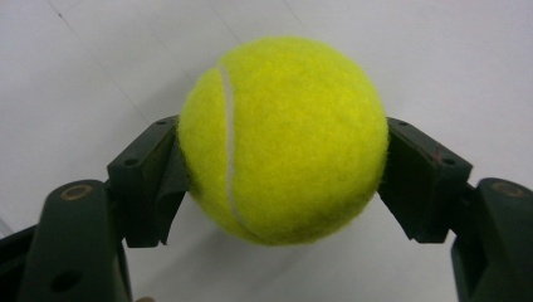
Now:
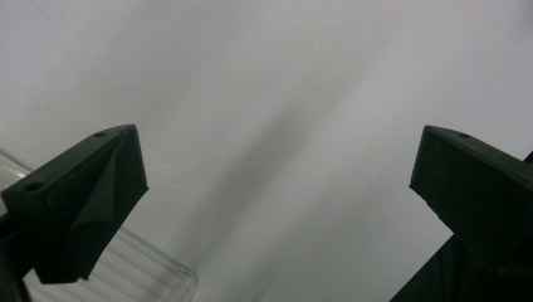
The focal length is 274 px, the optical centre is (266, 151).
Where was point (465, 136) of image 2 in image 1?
on the gripper
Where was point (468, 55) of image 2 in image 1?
out of view
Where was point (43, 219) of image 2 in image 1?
on the gripper
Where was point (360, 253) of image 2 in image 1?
out of view
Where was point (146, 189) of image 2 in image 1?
on the gripper
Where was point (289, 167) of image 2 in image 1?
out of view
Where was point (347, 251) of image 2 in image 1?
out of view
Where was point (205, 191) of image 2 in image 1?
out of view
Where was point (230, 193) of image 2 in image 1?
out of view
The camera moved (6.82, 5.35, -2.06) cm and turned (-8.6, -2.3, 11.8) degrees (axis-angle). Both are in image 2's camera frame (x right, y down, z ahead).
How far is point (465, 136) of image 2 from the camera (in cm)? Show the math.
Match in image 1: it moves with the camera, so can't triangulate
Depth by eye ≈ 8.0 cm
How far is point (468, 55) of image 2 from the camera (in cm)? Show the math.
Match in image 1: out of view, so can't triangulate
Depth by eye ≈ 16.9 cm
